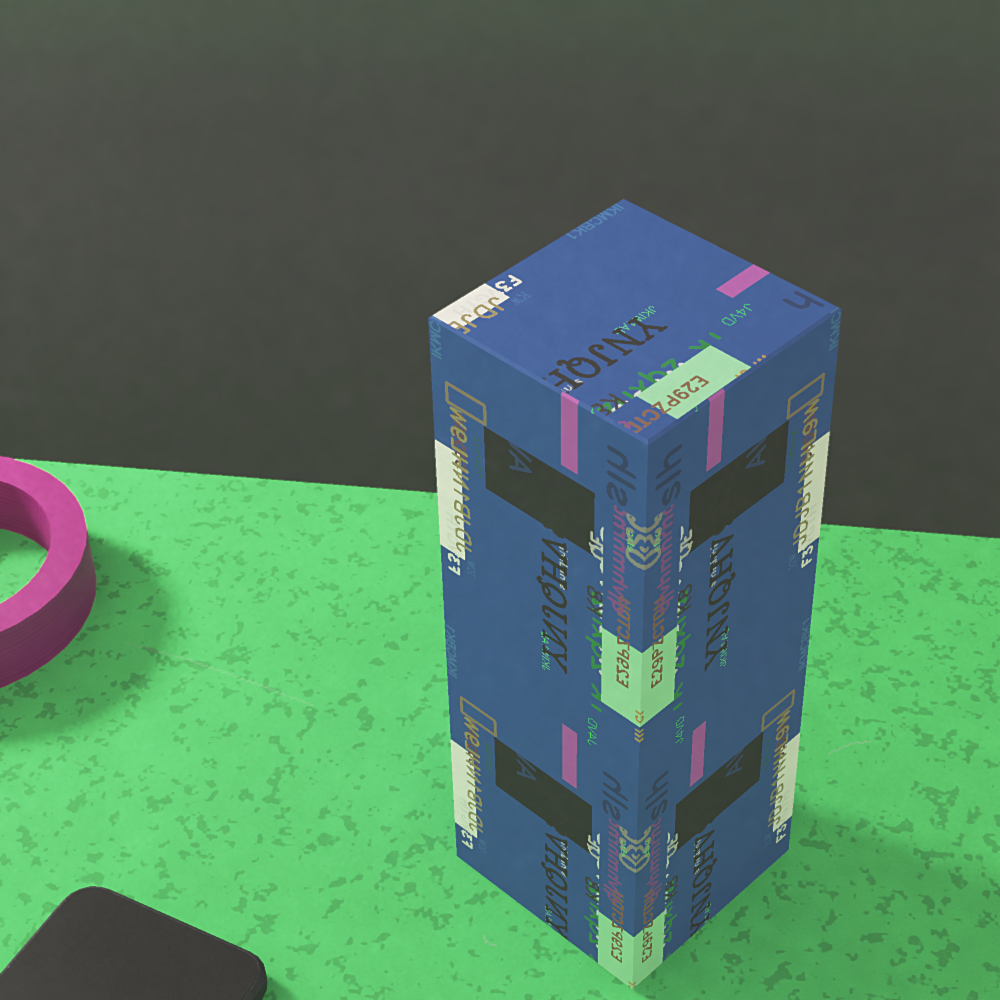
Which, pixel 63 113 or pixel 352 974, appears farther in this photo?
pixel 63 113

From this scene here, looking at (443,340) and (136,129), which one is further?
(136,129)

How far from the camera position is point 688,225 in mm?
978

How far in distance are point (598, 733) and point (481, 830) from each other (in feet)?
0.29

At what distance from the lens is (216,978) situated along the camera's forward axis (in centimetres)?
64.0

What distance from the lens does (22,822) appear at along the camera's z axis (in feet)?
2.29

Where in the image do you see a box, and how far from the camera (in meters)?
[629, 574], 0.540 meters

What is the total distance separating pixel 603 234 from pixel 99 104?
18.48 inches

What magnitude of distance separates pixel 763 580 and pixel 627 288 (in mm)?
88

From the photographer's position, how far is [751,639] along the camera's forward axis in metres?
0.59

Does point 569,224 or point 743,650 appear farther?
point 569,224

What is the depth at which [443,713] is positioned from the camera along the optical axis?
28.68 inches

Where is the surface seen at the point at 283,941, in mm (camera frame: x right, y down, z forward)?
(-64, 131, 660)

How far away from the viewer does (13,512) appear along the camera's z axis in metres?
0.79

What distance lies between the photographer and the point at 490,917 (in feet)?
2.18

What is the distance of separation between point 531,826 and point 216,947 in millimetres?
99

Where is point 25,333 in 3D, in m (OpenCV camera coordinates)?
(-0.229, -0.080, 1.075)

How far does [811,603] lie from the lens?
612mm
